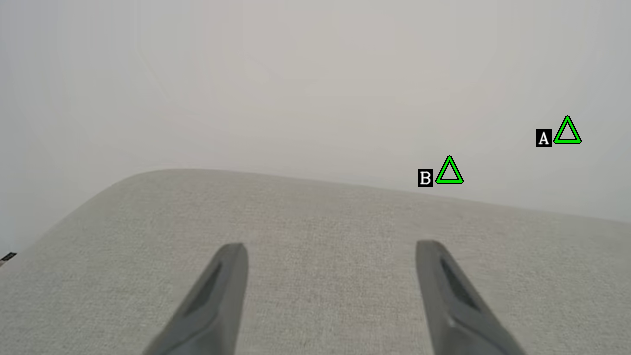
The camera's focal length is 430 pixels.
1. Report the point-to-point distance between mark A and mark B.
190 millimetres
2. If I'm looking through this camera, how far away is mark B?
695 millimetres
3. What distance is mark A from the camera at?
644 millimetres
